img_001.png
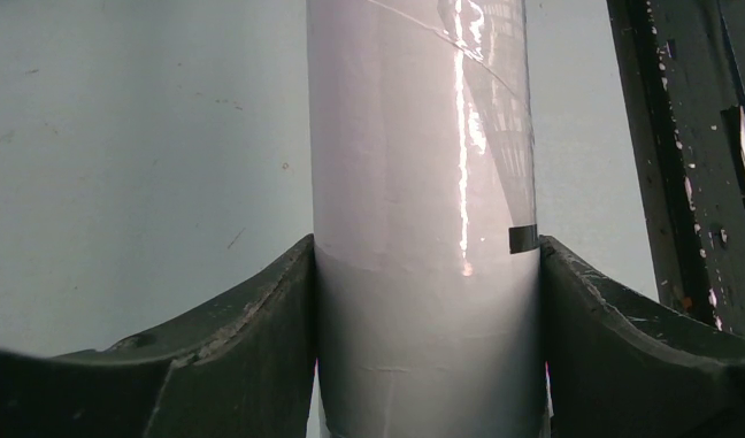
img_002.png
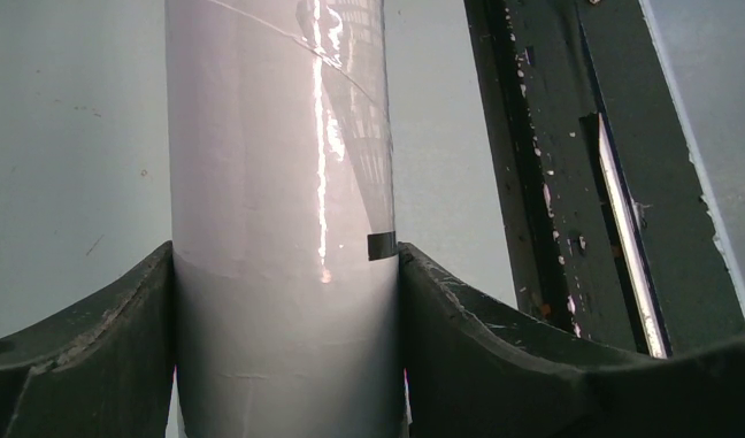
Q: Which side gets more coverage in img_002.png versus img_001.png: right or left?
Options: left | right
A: right
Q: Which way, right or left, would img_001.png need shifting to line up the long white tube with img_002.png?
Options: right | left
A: left
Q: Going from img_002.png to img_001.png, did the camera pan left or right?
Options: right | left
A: left
